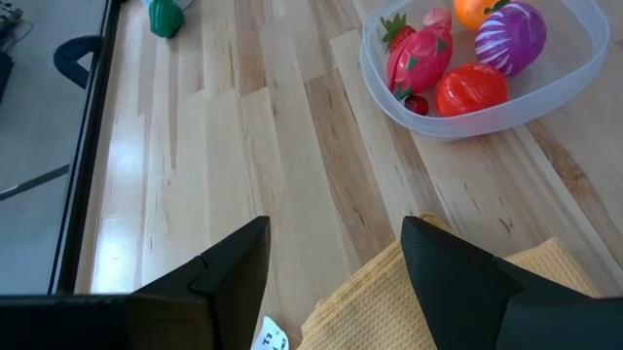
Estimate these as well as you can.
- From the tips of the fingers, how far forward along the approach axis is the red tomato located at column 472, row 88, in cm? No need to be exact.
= 16
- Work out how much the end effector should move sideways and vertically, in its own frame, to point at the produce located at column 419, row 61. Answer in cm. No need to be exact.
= 8 to the right / 6 up
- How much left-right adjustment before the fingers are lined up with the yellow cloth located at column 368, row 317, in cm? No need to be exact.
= 3 to the right
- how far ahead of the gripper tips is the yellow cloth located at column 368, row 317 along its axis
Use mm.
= 73
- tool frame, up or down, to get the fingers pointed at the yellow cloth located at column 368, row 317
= down
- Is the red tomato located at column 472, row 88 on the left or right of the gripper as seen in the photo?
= right
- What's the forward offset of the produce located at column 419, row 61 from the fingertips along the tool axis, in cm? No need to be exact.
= 20
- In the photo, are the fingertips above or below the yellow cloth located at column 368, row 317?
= above
